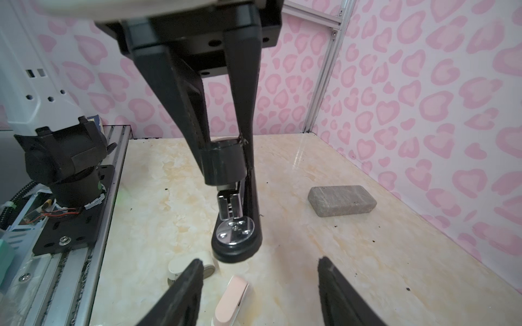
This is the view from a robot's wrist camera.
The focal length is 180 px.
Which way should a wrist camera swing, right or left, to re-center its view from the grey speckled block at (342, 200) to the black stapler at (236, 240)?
left
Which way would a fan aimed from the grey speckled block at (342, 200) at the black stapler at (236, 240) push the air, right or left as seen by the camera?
left
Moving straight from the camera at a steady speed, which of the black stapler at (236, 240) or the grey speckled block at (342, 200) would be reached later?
the grey speckled block
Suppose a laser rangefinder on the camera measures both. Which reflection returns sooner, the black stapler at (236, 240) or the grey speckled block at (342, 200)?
the black stapler
